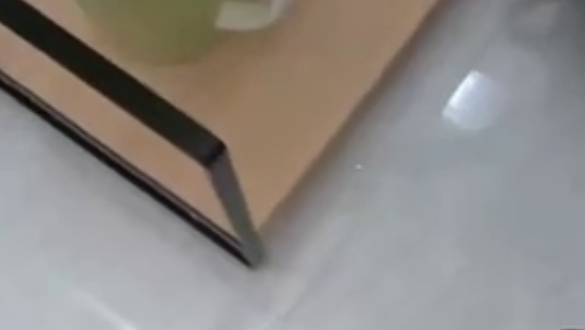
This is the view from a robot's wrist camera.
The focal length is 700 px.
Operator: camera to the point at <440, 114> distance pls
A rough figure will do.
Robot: The point at <440, 114> sits about 43 centimeters away.
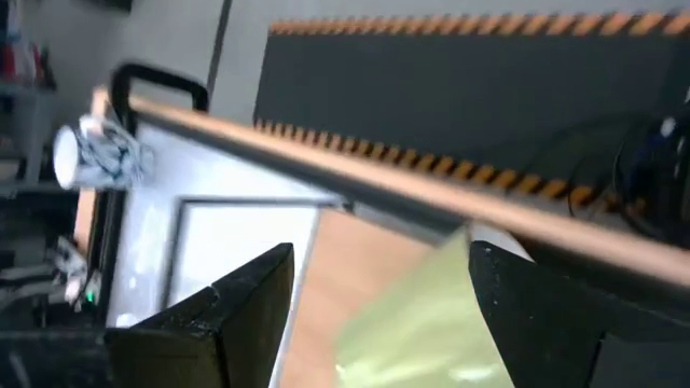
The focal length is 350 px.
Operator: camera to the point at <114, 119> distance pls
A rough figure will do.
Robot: The point at <114, 119> sits about 55 centimeters away.
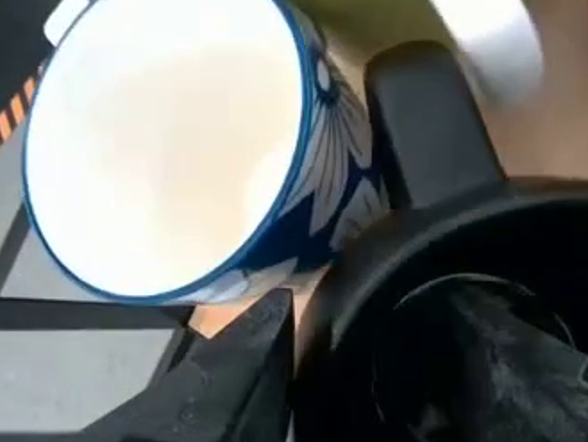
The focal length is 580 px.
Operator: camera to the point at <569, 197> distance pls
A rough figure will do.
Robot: The point at <569, 197> sits about 10 centimeters away.
